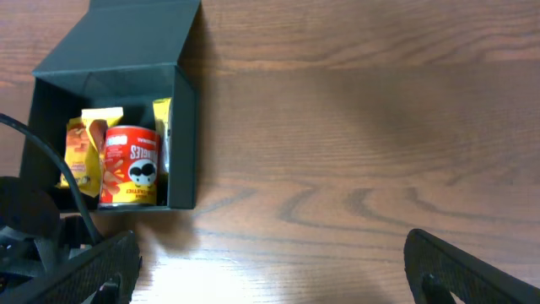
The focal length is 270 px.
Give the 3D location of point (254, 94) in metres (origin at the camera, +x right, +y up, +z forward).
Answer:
(-0.020, 0.085, 0.413)

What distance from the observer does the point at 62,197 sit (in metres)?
0.380

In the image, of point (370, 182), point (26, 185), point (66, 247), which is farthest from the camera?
point (370, 182)

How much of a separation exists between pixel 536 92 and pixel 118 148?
1.864 feet

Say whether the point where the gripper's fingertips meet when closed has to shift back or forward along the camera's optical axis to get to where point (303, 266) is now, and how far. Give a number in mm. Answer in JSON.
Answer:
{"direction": "forward", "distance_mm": 261}

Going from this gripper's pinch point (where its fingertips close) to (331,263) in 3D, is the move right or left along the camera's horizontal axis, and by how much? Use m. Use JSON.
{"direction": "right", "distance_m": 0.083}

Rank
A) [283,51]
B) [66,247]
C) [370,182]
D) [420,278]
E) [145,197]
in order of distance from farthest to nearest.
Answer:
[283,51], [370,182], [145,197], [66,247], [420,278]

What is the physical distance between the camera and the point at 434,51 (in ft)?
1.325

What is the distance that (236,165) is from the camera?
39.2 centimetres

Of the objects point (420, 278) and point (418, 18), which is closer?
point (420, 278)

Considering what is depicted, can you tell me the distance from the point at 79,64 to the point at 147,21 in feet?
0.393

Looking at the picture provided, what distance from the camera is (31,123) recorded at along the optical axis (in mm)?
351

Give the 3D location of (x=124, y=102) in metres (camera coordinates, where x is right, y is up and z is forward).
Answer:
(-0.222, 0.074, 0.423)

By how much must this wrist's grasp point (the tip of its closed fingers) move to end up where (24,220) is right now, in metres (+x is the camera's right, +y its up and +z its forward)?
(-0.184, -0.018, 0.111)

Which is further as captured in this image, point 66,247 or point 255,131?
point 255,131

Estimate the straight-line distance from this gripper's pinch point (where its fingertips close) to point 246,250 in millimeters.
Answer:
290

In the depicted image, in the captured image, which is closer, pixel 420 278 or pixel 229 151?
pixel 420 278

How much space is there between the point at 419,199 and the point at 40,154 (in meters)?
0.506

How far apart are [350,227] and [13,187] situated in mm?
352

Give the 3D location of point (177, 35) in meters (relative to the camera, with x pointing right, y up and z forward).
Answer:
(-0.124, 0.158, 0.377)

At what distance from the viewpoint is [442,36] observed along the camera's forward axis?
0.408 metres

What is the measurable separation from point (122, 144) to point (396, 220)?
1.200 ft

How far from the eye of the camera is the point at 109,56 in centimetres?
36.0

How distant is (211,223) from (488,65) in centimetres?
45.6

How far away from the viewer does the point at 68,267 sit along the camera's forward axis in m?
0.069

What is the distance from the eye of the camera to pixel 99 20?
1.397ft

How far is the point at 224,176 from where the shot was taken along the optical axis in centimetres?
39.0
